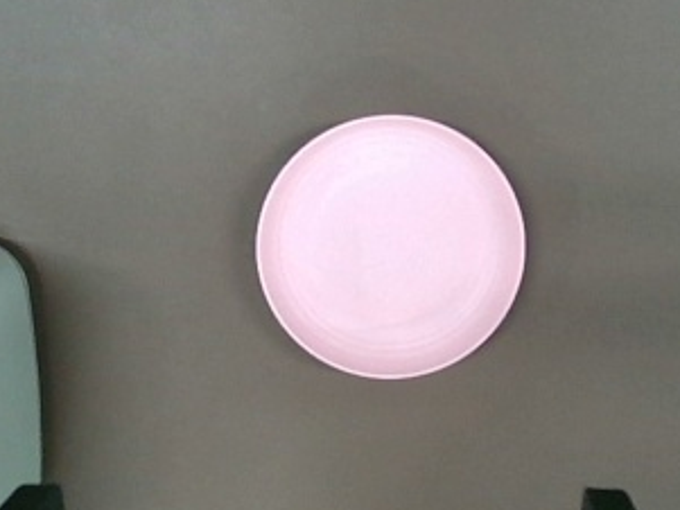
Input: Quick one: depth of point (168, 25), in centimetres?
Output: Point (168, 25) sits about 64.5 cm away.
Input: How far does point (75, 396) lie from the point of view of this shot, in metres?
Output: 0.707 m, roughly.
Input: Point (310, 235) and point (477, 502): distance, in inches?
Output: Around 10.0 in, point to point.
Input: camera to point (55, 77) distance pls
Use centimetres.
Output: Close to 65.7 cm.
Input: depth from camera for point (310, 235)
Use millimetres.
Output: Estimated at 668 mm.
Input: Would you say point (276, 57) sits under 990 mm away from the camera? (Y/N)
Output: Y
